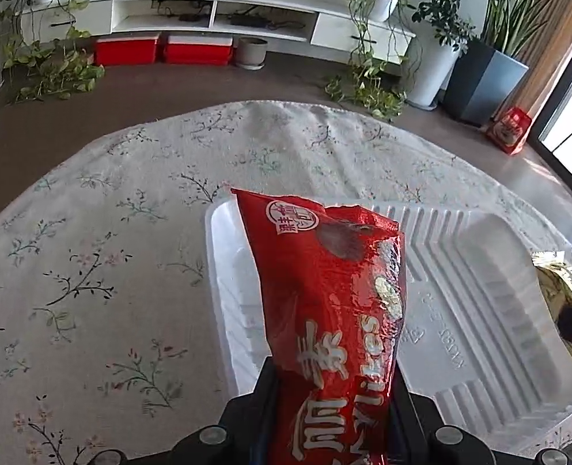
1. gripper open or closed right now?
Looks closed, holding something
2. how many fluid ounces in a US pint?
16 fl oz
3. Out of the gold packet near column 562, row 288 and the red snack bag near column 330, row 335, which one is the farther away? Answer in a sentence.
Of the gold packet near column 562, row 288 and the red snack bag near column 330, row 335, the one with the larger depth is the gold packet.
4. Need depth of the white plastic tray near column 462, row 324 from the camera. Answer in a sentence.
The white plastic tray near column 462, row 324 has a depth from the camera of 232 mm.
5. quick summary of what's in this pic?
A gripper holds a shiny red packet over a white plastic tray on a table with a floral-patterned cover, with plants and a white cabinet in the background.
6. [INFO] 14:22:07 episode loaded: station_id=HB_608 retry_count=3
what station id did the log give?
The station id is HB_608.
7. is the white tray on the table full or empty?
Looks empty
